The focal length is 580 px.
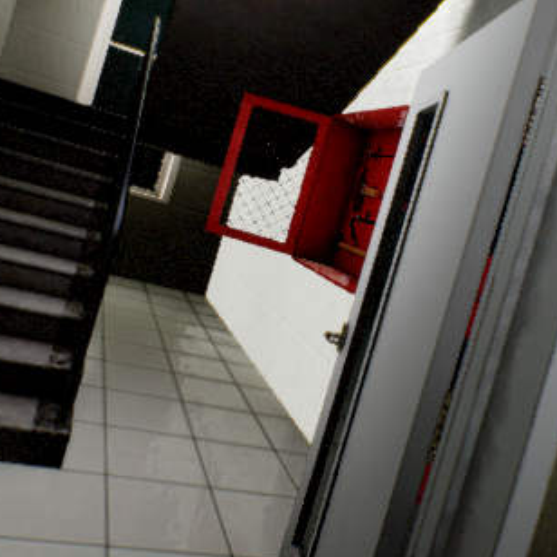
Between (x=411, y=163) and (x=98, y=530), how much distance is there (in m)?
1.86

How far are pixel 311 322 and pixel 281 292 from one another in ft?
2.55

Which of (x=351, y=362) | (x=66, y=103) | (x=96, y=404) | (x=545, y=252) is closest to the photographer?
(x=545, y=252)

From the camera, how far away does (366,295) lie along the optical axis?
7.10 feet

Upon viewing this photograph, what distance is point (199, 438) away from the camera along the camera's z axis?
3.45 metres

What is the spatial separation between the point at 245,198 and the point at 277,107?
2911 millimetres

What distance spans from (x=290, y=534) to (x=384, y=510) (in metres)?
1.05

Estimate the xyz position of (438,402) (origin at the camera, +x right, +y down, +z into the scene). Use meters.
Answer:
(0.38, 0.28, 1.43)

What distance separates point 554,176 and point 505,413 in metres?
0.51

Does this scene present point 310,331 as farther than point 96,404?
Yes

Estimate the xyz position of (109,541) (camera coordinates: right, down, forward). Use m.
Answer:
(-0.64, 0.98, 2.37)

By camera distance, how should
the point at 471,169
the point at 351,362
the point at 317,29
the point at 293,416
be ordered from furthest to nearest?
the point at 293,416 > the point at 317,29 > the point at 351,362 > the point at 471,169

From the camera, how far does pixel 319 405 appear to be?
3.85m

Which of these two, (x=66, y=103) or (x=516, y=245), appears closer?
(x=516, y=245)

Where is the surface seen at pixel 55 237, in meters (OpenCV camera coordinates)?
(-1.40, -0.28, 3.63)

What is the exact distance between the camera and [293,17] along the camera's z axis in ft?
11.9

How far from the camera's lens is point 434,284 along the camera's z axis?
4.93 ft

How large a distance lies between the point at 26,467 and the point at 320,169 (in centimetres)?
248

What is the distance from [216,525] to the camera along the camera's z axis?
106 inches

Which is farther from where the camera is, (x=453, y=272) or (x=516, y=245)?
(x=453, y=272)

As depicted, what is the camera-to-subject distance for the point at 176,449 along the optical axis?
128 inches

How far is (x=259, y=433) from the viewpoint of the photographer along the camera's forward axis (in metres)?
3.78

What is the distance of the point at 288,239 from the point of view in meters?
4.01
